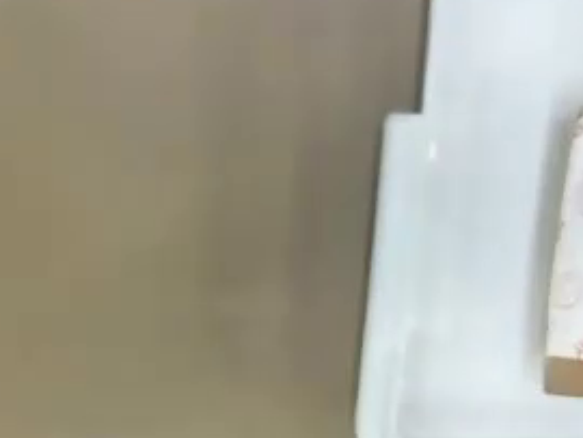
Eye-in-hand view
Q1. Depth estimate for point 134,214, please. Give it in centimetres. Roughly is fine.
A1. Approximately 35 centimetres

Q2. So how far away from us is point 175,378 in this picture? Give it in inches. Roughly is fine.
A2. Approximately 14 inches

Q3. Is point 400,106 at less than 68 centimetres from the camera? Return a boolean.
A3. True

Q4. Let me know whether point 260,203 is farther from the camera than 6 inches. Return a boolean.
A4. True

